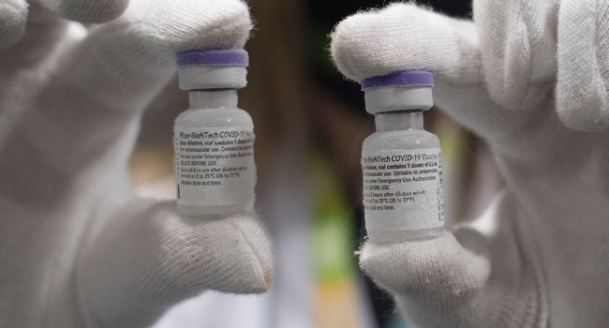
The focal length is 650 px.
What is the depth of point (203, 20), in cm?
13.6
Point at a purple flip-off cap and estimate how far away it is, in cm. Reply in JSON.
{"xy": [214, 58], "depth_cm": 13.6}
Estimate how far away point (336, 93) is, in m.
0.191
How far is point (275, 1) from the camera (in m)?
0.194
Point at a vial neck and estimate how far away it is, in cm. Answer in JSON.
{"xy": [213, 98], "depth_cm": 14.2}
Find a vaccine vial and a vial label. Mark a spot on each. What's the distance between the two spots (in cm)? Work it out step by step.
Vaccine vial: pixel (401, 161), depth ~ 13.1 cm
Vial label: pixel (403, 189), depth ~ 13.1 cm
Offset across the image ~ 0.6 cm
Depth offset = 13.1 - 13.1 = 0.0 cm
Total distance = sqrt(offset across the image**2 + depth offset**2) = sqrt(0.6**2 + 0.0**2) = 0.6 cm
